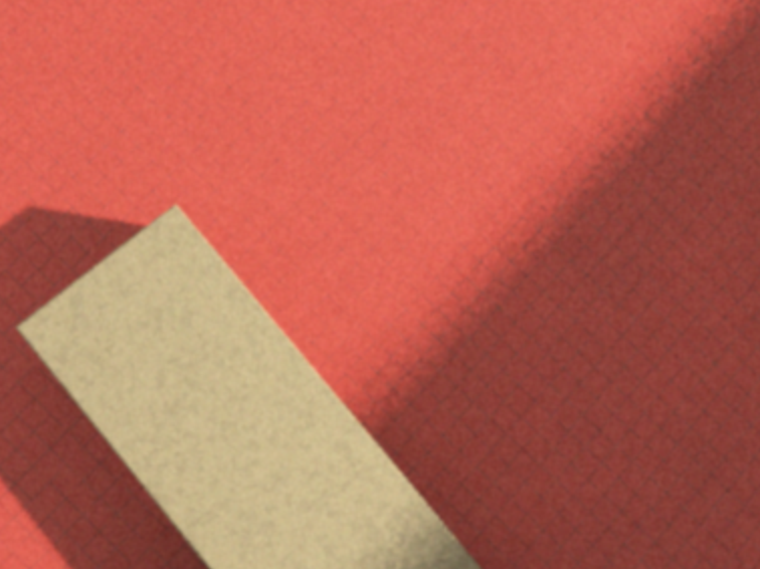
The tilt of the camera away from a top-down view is 12 deg.
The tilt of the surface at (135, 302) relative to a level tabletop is 0 deg.
